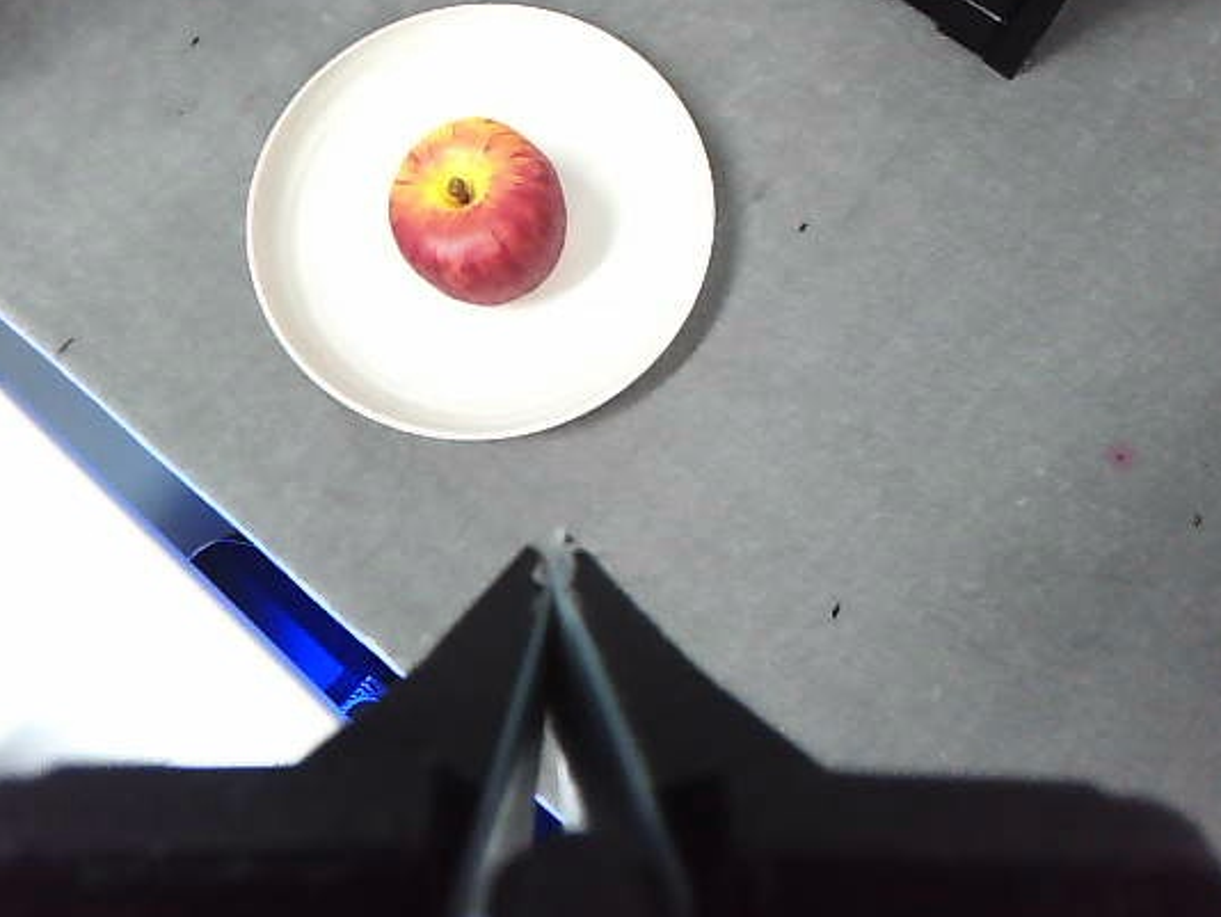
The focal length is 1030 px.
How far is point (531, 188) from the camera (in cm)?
39.6
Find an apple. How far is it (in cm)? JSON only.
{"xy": [479, 206], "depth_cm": 39.5}
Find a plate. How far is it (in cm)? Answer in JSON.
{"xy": [426, 362], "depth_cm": 44.3}
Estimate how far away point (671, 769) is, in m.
0.08
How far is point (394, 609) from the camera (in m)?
0.42
